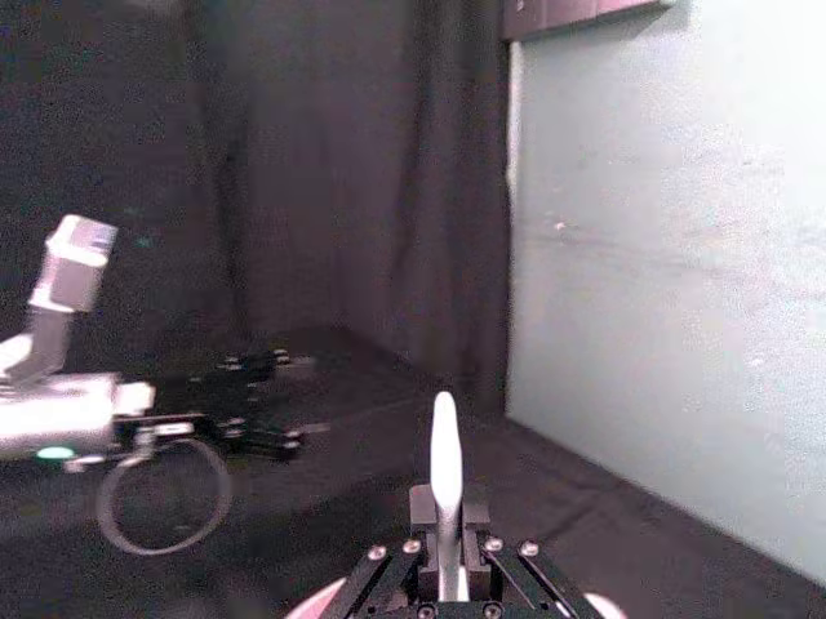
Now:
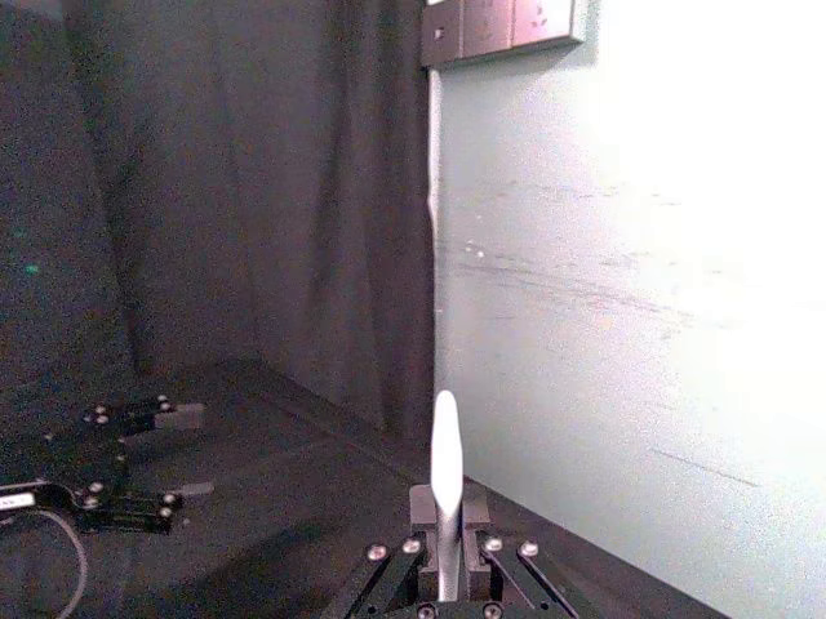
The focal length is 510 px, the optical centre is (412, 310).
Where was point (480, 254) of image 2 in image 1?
[558, 226]
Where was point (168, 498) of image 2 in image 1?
[294, 433]
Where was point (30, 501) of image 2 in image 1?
[188, 428]
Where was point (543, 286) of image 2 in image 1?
[623, 257]
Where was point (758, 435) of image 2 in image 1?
out of view
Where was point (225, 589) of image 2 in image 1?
[336, 516]
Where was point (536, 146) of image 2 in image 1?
[619, 116]
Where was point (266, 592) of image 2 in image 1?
[371, 521]
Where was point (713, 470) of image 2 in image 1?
[797, 442]
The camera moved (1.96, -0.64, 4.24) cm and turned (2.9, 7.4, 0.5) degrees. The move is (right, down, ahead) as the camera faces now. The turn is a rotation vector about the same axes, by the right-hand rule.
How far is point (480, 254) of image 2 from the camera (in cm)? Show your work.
In image 1: (558, 226)
Lens distortion: small
Without the rotation = (558, 226) rotated by (-2.9, -7.4, -0.5) degrees = (488, 253)
Shift in x = 488 - 480 = 8 px, too small to triangulate
Depth: about 84.9 cm
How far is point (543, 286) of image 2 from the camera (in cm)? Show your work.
In image 1: (623, 257)
Lens distortion: small
Without the rotation = (623, 257) rotated by (-2.9, -7.4, -0.5) degrees = (548, 283)
Shift in x = 548 - 543 = 5 px, too small to triangulate
Depth: about 77.3 cm
